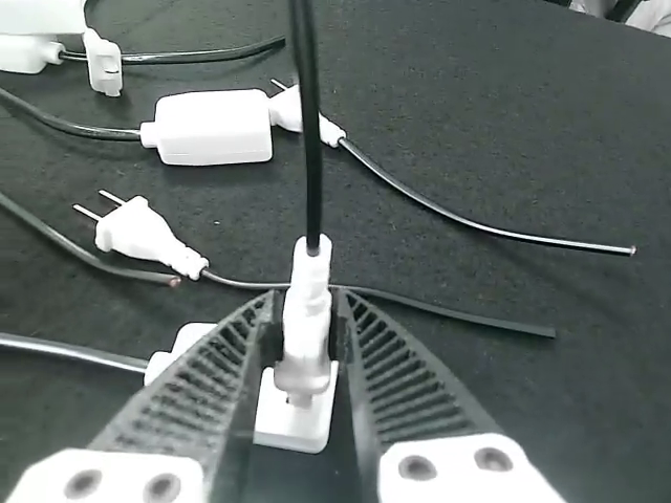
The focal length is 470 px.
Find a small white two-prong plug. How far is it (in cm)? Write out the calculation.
Position in the image: (133, 231)
Opposite edges: (134, 257), (150, 207)
Apparent size = √((150 − 134)² + (257 − 207)²) = 52 px
Physical size ≈ 2.0 cm
Distance = focal length × physical size ÷ apparent size = 470 × 2.0 ÷ 52 = 18.1 cm
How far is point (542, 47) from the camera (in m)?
0.27
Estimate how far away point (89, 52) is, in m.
0.21
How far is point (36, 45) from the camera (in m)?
0.23
